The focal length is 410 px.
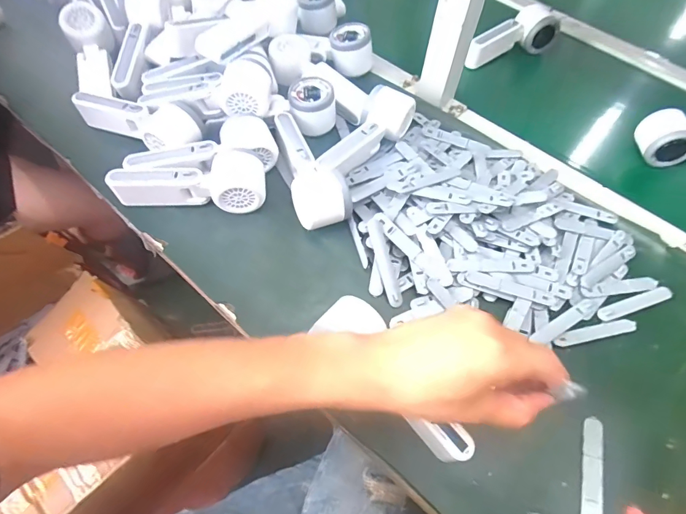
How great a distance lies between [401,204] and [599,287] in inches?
9.26

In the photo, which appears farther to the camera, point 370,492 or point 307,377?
point 370,492

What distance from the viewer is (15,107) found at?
0.668 meters

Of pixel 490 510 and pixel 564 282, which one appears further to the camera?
pixel 564 282

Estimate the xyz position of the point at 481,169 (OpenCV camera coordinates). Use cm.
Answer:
(17.3, -10.9, 51.6)

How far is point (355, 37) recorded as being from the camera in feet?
1.927

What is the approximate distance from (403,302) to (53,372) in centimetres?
30.5

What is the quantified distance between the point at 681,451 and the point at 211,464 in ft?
2.263

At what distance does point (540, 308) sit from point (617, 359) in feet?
0.282

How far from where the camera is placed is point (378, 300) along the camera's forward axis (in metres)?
0.441

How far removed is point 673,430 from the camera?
388 millimetres

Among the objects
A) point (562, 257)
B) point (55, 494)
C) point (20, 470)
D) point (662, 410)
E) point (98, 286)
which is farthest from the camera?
point (98, 286)

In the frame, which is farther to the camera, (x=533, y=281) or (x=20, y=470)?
(x=533, y=281)

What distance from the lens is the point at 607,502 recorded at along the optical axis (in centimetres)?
34.8

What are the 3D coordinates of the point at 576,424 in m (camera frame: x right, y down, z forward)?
(0.219, 0.157, 0.389)

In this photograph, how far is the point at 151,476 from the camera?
60.1cm

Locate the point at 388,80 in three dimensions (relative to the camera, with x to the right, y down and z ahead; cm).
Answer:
(6.9, -27.1, 63.6)

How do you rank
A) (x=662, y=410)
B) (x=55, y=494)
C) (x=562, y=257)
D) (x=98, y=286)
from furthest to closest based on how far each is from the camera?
(x=98, y=286) > (x=55, y=494) > (x=562, y=257) > (x=662, y=410)

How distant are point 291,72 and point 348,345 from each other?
42.8cm

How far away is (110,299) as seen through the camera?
2.128 ft

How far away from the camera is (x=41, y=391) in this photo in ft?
0.816

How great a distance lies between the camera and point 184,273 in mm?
449

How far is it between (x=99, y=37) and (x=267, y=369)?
56.7 cm
